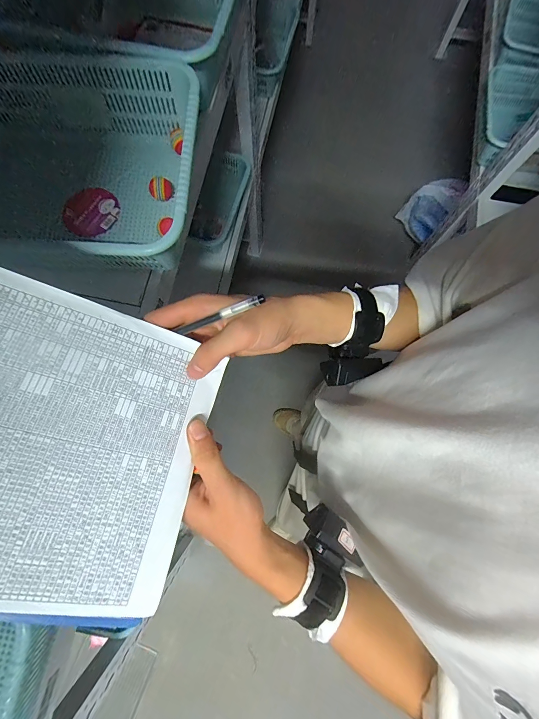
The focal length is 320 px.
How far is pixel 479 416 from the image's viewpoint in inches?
7.84

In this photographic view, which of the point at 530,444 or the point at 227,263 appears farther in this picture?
the point at 227,263

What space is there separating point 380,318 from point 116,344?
0.255 metres

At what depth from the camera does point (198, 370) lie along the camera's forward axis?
271mm

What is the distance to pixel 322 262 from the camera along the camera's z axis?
1.489m

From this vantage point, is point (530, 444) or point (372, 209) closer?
point (530, 444)

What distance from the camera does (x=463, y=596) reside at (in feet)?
0.616

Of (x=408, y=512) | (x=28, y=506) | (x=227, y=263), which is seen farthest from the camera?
(x=227, y=263)

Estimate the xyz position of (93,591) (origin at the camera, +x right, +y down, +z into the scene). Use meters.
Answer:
(-0.122, 0.160, 0.221)

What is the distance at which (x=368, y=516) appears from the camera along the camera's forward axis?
1.011 feet

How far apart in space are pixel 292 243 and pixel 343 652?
1.420 m

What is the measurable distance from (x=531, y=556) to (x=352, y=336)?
223 mm

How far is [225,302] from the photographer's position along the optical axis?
0.931 feet

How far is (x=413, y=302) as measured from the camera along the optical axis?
0.354 metres

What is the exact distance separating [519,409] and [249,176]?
40.34 inches

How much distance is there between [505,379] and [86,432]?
287mm

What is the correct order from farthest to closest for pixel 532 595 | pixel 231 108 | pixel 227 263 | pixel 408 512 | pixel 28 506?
pixel 227 263
pixel 231 108
pixel 408 512
pixel 28 506
pixel 532 595

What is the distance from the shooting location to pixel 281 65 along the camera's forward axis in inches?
39.83

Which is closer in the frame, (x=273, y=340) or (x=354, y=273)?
(x=273, y=340)

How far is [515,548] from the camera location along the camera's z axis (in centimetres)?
16.7

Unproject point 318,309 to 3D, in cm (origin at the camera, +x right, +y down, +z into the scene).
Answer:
(4.8, -5.0, 31.7)

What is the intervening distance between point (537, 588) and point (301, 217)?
151.7 centimetres

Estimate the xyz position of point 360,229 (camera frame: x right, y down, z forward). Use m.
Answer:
(0.421, -0.602, 1.476)
